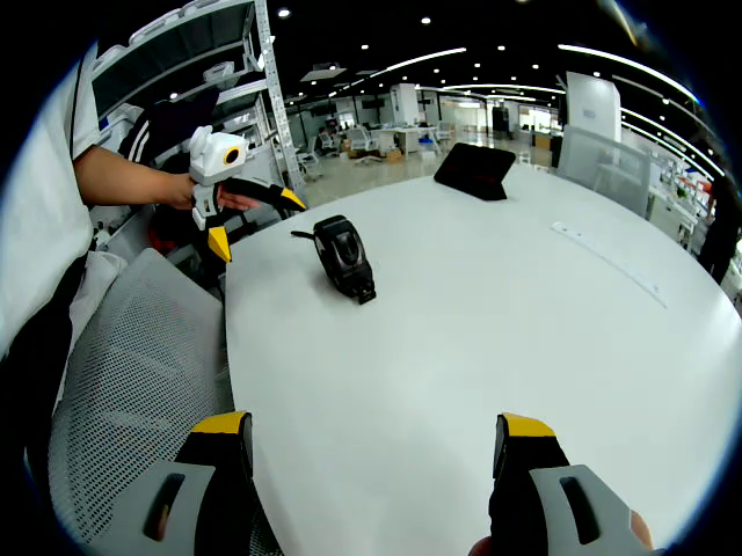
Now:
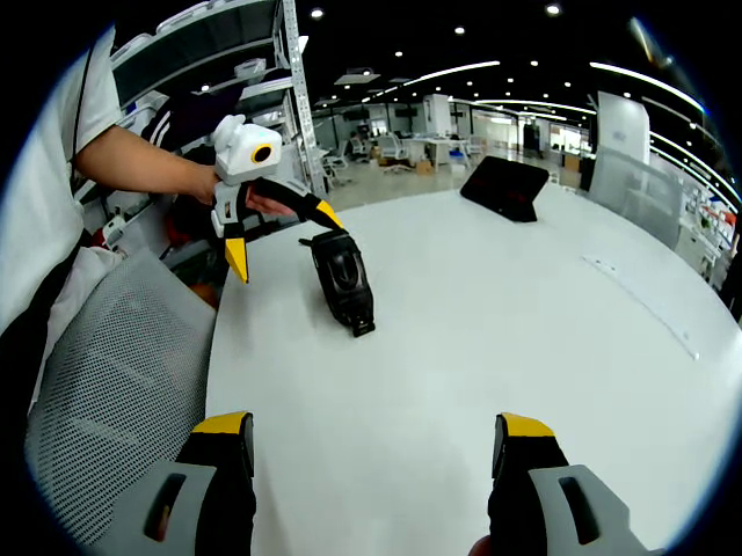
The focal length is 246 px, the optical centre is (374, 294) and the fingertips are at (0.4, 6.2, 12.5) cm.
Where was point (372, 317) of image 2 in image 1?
[373, 287]
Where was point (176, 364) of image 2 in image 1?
[194, 353]
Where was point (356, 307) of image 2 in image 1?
[359, 279]
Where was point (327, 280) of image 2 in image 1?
[331, 259]
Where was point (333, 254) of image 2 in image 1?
[336, 235]
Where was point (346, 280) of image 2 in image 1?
[349, 257]
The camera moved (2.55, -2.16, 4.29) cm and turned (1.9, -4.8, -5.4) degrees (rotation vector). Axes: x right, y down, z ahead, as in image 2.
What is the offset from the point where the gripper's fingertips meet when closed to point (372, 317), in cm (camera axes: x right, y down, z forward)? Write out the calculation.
In image 1: (373, 287)
Lens distortion: small
Corrected for the turn = (373, 287) rotated by (-1.9, 4.8, 5.4) degrees = (394, 296)
Parallax in x = 394 - 372 = 22 px
Pixels from centre = 394 - 374 = 20 px
Depth = (focal length · move right - pixels from centre · move ahead) / parallax = (246 · 2.55 - 20 · 4.29) / 22 = (627.3 - 85.8) / 22 = 541.5 / 22 = 24.6 cm
Right of the camera = (x - centre x) · depth / focal length = (372 - 374) · 24.6 / 246 = -0.2 cm
Down from the camera = (y - centre y) · depth / focal length = (317 - 294) · 24.6 / 246 = 2.3 cm
Offset = (right, down, depth) - fingertips = (-0.2, 2.3, 24.6) - (0.4, 6.2, 12.5) = (-0.6, -3.9, 12.1) cm
Between the fingers? no
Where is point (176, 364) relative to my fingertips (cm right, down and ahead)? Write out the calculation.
In image 1: (194, 353)
Lens distortion: too large to triangulate
Depth by eye ≈ 21.0 cm
Right of the camera ≈ -23.3 cm
Down from the camera ≈ 8.3 cm
Offset = (right, down, depth) - fingertips = (-23.3, 8.3, 21.0) - (0.4, 6.2, 12.5) = (-23.7, 2.1, 8.5) cm
Between the fingers? no
